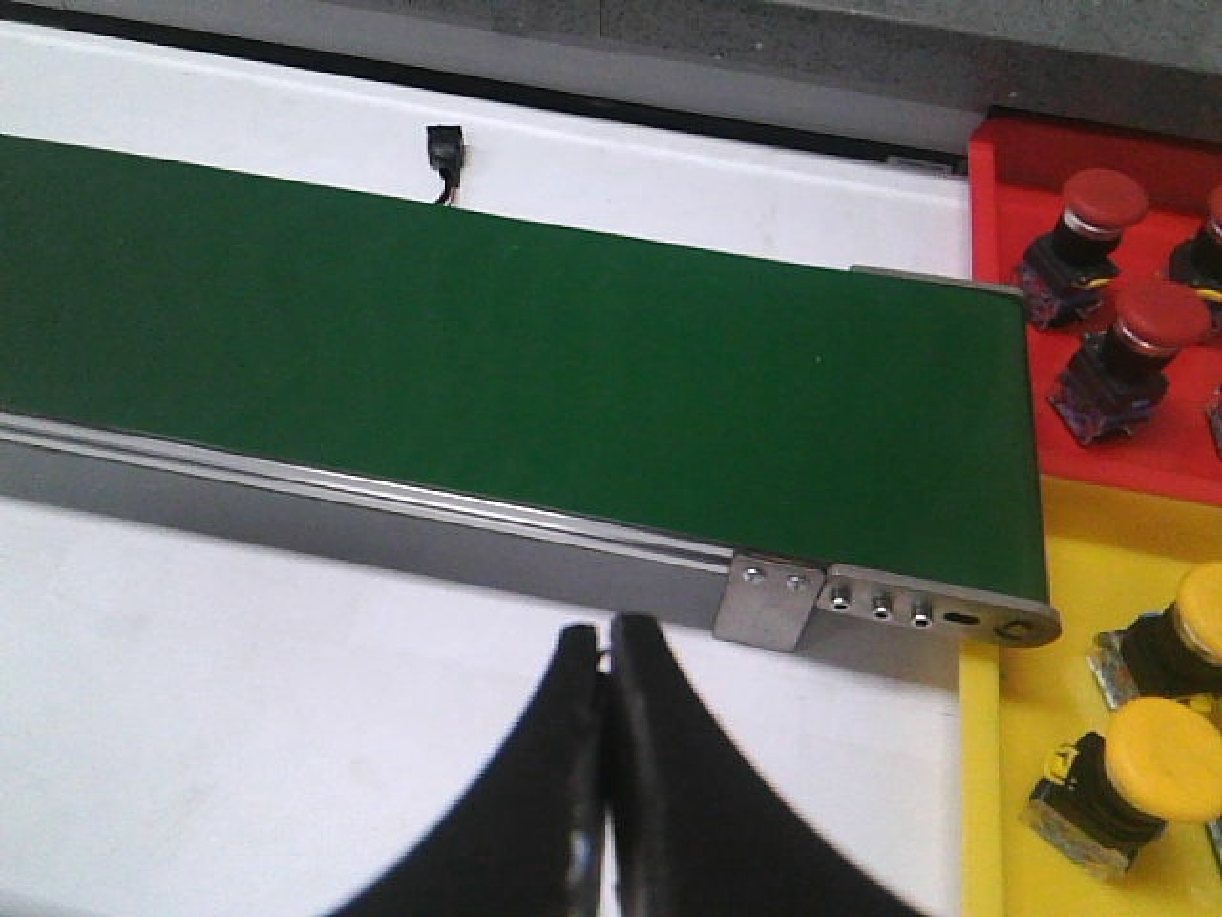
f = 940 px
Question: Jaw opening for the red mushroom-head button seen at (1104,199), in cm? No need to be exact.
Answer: Best guess: 4cm.

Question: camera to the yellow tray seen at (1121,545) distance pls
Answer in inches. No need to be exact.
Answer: I'd estimate 16in.

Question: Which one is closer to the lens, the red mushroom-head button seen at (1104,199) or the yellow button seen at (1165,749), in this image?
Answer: The yellow button is the nearer one.

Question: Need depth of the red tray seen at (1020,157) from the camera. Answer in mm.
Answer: 539mm.

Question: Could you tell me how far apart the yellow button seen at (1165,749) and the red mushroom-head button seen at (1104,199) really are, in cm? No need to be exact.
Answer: I'd say 26cm.

